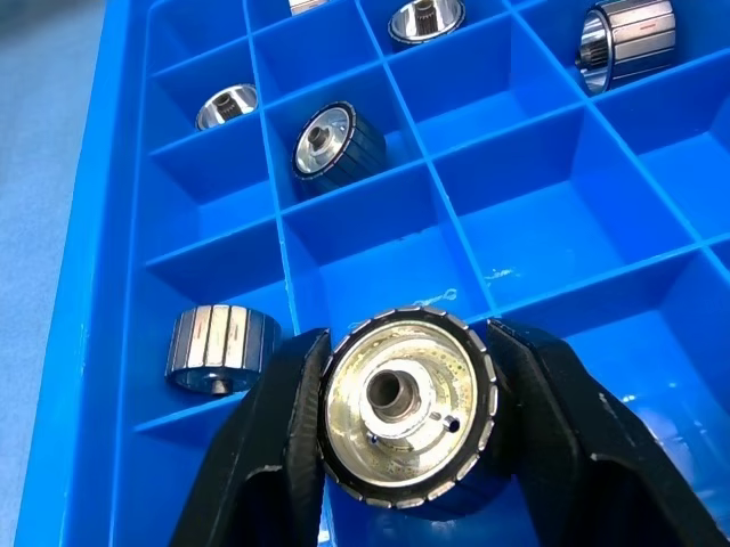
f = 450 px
Given the spot at pixel (475, 55) and the roller near (406, 413), the farther one from the lens is the spot at pixel (475, 55).
The estimated depth of the spot at pixel (260, 389) from the camera is eight centimetres.
The range from the camera to the spot at pixel (595, 238) is fourteen centimetres.
The scene depth at the spot at pixel (399, 113) is fifteen centimetres.
Comparing the spot at pixel (487, 228) and the spot at pixel (421, 489), the smaller distance from the camera belongs to the spot at pixel (421, 489).
As far as I can tell, the spot at pixel (695, 171) is fourteen centimetres from the camera.
Between the spot at pixel (595, 238) and the roller near (406, 413), the distance is nine centimetres.
Measured in 3D, the distance from the spot at pixel (260, 389) to the spot at pixel (487, 228) is ten centimetres.
